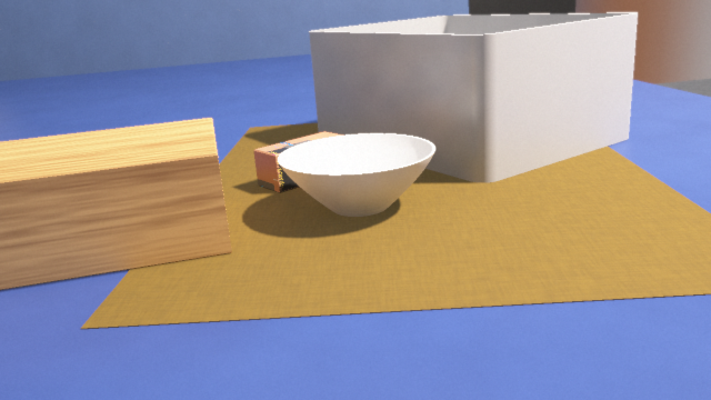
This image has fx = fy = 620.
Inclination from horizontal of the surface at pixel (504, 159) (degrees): 90
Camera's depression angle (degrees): 19
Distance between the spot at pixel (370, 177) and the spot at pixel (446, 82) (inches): 4.2
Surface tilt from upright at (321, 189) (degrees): 38
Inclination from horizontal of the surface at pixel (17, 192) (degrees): 90
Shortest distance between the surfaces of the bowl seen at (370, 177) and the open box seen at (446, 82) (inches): 1.2
